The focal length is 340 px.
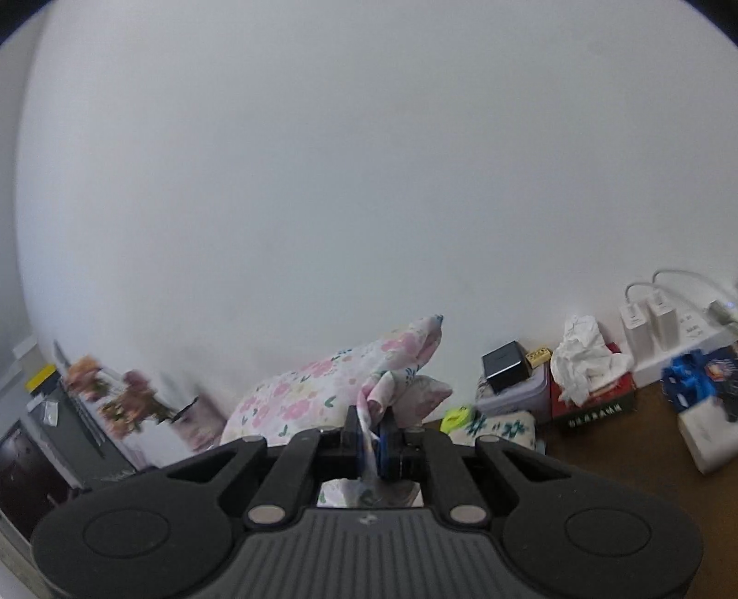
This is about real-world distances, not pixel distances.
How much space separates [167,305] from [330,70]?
658mm

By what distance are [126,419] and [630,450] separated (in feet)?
3.710

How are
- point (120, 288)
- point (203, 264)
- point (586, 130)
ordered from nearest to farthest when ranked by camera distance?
point (586, 130) → point (203, 264) → point (120, 288)

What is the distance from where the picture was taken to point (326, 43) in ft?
1.018

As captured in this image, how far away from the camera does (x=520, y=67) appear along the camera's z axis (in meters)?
0.253

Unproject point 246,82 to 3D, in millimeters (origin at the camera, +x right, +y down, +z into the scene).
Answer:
(-171, -361, 375)

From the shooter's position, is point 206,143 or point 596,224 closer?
point 596,224

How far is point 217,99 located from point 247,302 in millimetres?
373

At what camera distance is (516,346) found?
1.435 feet

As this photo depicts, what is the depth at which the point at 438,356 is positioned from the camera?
517 millimetres

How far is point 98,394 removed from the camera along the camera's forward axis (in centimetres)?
71.7

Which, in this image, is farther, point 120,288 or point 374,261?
point 120,288

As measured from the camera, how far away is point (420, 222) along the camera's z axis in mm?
412

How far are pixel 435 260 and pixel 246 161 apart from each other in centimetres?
31.8

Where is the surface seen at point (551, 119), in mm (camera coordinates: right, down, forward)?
(196, -228, 274)

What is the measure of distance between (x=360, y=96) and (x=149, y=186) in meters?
0.492

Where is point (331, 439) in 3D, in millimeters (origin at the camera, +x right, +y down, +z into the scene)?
(-10, 31, 99)

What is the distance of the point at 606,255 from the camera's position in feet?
1.074

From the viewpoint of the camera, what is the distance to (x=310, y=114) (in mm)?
379

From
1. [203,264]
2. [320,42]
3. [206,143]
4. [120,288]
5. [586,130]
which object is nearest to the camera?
[586,130]

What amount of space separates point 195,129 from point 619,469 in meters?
0.758

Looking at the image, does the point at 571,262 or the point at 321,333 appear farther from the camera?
the point at 321,333

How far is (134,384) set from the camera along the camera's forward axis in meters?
0.727
